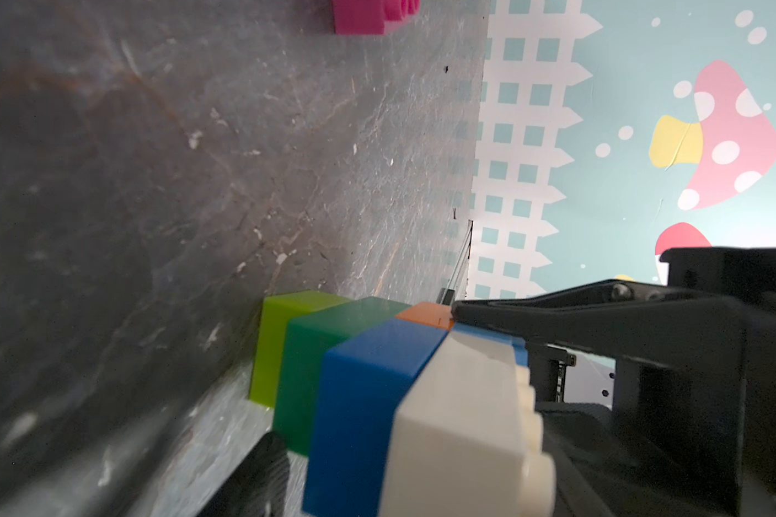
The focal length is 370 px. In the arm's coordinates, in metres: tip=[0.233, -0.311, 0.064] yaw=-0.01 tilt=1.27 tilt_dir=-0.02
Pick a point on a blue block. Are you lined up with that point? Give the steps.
Blue block: pixel (360, 398)
Going straight down, the gripper lands at: (296, 422)
Offset right in the image ≈ -0.002 m
Offset up in the image ≈ 0.019 m
Image right, in the arm's axes = (cos(yaw), sin(yaw)) = (cos(-0.01), sin(-0.01)) = (1.000, -0.010)
Image up, in the arm's axes = (-sin(yaw), cos(yaw)) = (0.010, 1.000)
Move = offset right × image right + offset up × image up = -0.002 × (1.000, -0.010) + 0.019 × (0.010, 1.000) = (-0.002, 0.019) m
New position = tip + move = (0.233, -0.311) + (-0.002, 0.019) = (0.231, -0.292) m
Distance to move = √((-0.002)² + 0.019²) = 0.019 m
Lined up (within 0.02 m)? 0.019 < 0.02, so yes
